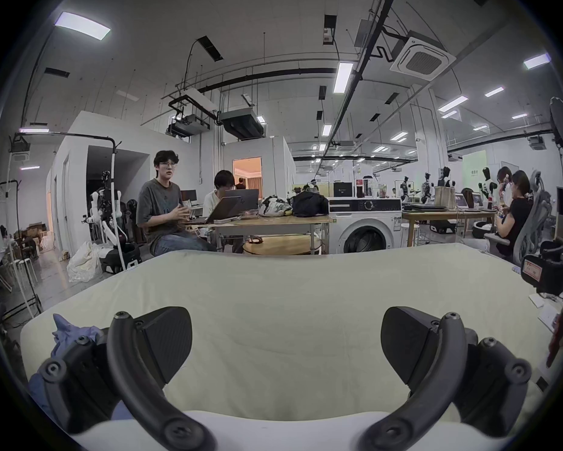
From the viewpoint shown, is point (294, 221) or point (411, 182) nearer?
point (294, 221)

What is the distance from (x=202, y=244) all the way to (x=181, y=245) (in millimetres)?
158

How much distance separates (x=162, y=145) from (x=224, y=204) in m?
4.78

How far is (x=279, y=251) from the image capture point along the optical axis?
1.38 metres

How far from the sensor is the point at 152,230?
3.712ft

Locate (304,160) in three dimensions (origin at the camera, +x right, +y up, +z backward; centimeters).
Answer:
(109.7, 308.0, -779.6)

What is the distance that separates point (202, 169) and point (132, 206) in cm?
286.8

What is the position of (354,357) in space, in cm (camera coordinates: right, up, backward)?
(13.9, -25.4, -24.7)

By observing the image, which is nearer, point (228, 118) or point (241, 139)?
point (228, 118)

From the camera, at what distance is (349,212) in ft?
3.76

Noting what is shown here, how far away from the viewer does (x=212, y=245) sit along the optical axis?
1.34 metres

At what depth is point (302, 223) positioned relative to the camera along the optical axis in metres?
0.99

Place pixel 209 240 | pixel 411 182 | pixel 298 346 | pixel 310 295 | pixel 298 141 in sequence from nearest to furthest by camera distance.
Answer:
pixel 298 346, pixel 310 295, pixel 209 240, pixel 411 182, pixel 298 141

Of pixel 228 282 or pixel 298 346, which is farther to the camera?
pixel 228 282

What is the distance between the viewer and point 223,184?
5.554 feet

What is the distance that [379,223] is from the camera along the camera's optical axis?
1127 millimetres

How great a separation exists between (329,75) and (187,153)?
568.7 centimetres

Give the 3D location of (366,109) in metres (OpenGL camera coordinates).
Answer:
(4.024, 5.552, -6.372)

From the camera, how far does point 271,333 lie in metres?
0.34

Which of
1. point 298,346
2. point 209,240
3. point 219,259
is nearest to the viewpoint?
point 298,346

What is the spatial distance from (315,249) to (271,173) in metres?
5.17

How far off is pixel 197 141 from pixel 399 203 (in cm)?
640.0

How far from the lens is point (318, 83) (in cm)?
494.3
